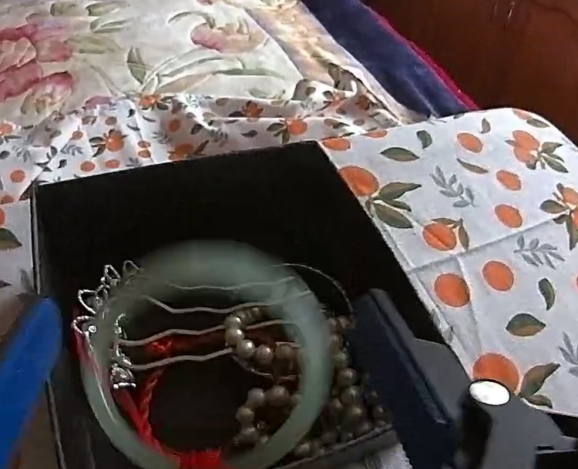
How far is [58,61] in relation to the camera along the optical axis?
79.8cm

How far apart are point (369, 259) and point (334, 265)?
0.026m

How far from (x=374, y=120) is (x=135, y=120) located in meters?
0.396

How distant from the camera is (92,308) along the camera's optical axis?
0.186 meters

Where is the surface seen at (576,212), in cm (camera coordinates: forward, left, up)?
(29.9, -21.1, 0.9)

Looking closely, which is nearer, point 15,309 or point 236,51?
point 15,309

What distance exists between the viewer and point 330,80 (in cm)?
87.0

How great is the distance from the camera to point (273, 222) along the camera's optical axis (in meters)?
0.223

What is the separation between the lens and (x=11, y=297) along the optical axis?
7.65 inches

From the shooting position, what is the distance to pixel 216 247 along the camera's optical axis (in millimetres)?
218

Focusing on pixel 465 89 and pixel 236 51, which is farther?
pixel 465 89

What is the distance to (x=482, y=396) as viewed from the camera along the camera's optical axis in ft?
0.262

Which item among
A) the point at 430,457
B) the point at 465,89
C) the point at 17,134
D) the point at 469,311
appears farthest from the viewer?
the point at 465,89

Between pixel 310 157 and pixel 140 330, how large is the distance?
0.106m

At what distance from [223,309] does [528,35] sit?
135.1cm

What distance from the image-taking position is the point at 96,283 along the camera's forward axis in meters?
0.199

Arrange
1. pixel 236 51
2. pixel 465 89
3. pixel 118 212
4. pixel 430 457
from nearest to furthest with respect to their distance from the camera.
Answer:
1. pixel 430 457
2. pixel 118 212
3. pixel 236 51
4. pixel 465 89

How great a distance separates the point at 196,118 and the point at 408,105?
1.351 feet

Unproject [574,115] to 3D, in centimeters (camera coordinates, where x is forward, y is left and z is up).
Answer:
(113.6, -82.2, 29.7)

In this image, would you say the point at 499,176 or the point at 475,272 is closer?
the point at 475,272

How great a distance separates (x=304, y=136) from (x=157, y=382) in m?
0.500

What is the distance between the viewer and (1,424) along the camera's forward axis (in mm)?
70

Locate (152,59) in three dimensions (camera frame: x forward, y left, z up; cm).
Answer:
(84.2, 25.8, 33.6)
